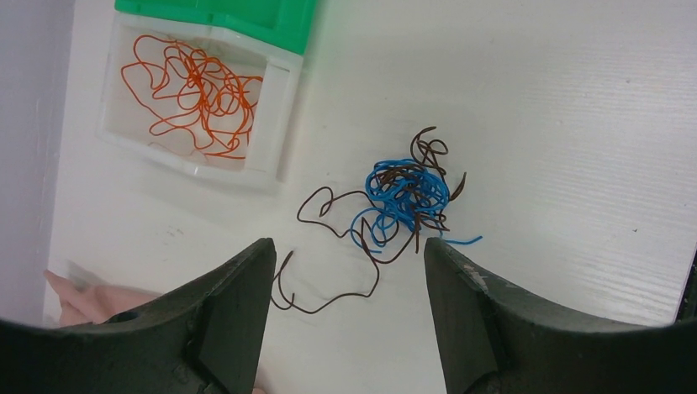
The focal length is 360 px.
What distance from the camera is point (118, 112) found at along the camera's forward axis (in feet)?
1.162

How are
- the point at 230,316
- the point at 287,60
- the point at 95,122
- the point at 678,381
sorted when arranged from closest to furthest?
the point at 678,381 < the point at 230,316 < the point at 287,60 < the point at 95,122

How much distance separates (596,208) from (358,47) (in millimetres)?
226

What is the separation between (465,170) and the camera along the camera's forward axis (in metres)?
0.283

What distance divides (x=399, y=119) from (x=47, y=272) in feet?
1.625

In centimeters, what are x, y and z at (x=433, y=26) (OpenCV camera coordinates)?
(6.8, -13.8, 29.1)

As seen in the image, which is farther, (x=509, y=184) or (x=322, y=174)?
(x=322, y=174)

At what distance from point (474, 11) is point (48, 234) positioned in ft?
2.060

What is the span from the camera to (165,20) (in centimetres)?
31.2

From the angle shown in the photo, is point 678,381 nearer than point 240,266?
Yes

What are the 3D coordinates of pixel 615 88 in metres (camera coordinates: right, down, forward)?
(0.180, -0.073, 0.240)

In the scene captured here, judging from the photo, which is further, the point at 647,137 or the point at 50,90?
the point at 50,90

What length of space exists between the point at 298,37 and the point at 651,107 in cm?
26.3

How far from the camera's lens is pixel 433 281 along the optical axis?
0.130 metres

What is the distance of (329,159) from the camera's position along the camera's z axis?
333 mm

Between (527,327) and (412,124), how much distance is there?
0.253 meters

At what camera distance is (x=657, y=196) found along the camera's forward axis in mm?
232

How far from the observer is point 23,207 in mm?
514

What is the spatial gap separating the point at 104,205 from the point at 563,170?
1.709 ft

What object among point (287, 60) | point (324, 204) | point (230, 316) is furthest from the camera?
point (324, 204)

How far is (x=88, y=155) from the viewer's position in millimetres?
487

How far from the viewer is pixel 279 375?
1.185 ft

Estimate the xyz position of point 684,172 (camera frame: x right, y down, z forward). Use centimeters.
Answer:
(21.4, -1.6, 22.6)
